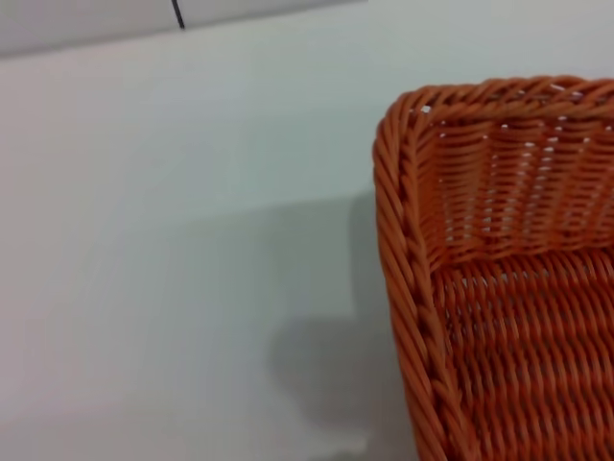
<question>How far away from the viewer does the orange basket at (499,289) sit? Use cm.</question>
<answer>around 34.9 centimeters</answer>
<question>Depth of point (515,242) from the viewer? Use cm.</question>
<answer>around 35.6 centimeters</answer>
<question>Quick one: point (62,155) nearer the lens than point (226,366)? Write 1 for yes and 0 for no.</question>
<answer>0</answer>
<question>So how far away from us is point (563,35) in this picture? Use cm.</question>
<answer>around 46.1 centimeters</answer>
<question>What is the depth value of point (261,238)? Use cm.</question>
<answer>around 40.0 centimeters</answer>
